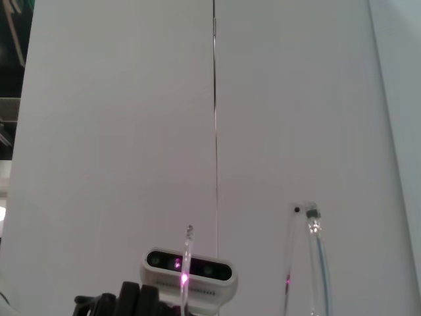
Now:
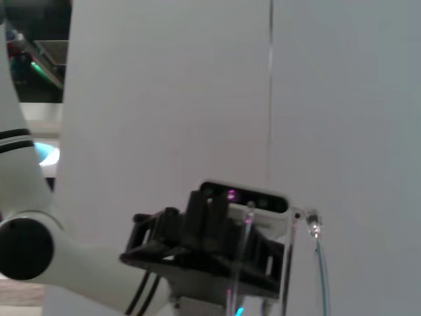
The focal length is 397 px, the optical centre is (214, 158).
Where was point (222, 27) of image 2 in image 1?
[168, 103]
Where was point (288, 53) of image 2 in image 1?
[229, 127]
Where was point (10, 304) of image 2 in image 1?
out of view
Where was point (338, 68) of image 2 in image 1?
[274, 141]
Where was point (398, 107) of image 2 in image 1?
[327, 177]
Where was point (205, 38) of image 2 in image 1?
[152, 112]
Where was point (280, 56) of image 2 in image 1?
[222, 129]
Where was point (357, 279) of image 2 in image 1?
out of view
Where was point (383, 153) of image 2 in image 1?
[316, 220]
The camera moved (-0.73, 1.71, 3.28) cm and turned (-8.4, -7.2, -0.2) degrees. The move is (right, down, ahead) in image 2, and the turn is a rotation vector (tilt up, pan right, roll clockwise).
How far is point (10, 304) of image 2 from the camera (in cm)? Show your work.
In image 1: out of view, so can't triangulate
Depth ≈ 420.4 cm
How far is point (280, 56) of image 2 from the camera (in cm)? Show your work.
In image 1: (222, 129)
Lens distortion: small
With the camera's turn undone = (222, 129) rotated by (8.4, 7.2, 0.2) degrees = (273, 69)
Disparity in y = 69 − 56 = 13 px
Pixels from centre = 69 − 158 = -89 px
Depth = (focal length × move down − pixels from centre × move ahead) ÷ disparity = (397 × 1.71 − (-89) × 3.28) ÷ 13 = (678.87 − (-291.92)) ÷ 13 = 970.79 ÷ 13 = 74.7 cm
